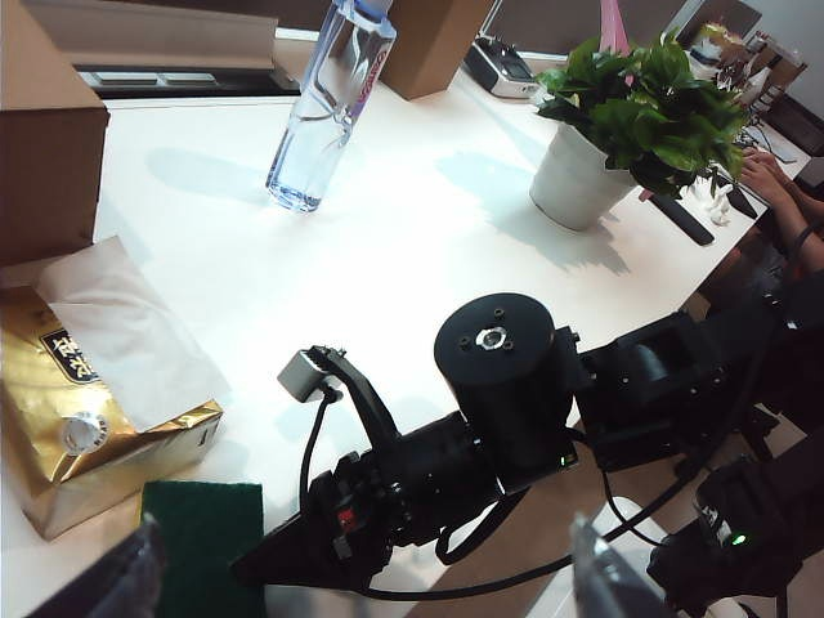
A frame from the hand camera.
Q: How far must I translate sideways so my jaws align with the tissue pack seen at 75,456, in mm?
A: 171 to the left
Q: In the wrist camera's image, what's the vertical gap between the box seen at 53,116 and the gripper's pointing direction, in mm?
A: 21 up
Q: From the tips of the fingers, how far is it to the sponge seen at 210,522, in mm? Number only.
A: 274
Q: Which way must you shift to be aligned with the box seen at 53,116: left or right?
A: left
